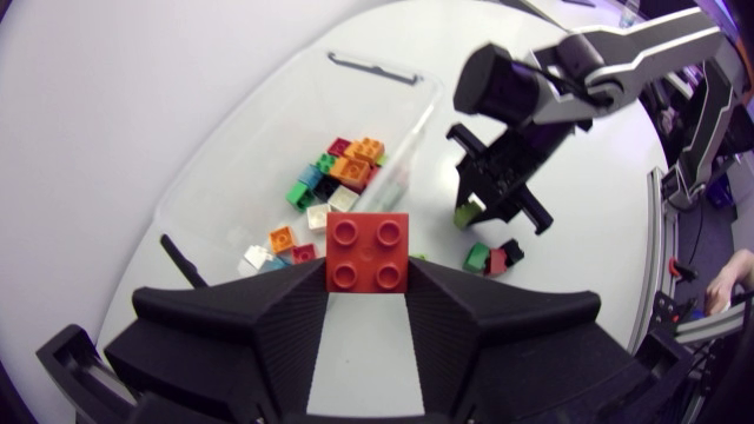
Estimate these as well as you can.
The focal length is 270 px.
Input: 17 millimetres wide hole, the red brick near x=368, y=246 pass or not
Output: no
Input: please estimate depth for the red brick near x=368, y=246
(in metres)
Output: 0.100
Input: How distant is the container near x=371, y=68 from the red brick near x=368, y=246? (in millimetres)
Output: 243
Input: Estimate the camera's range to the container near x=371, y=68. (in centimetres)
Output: 28.1
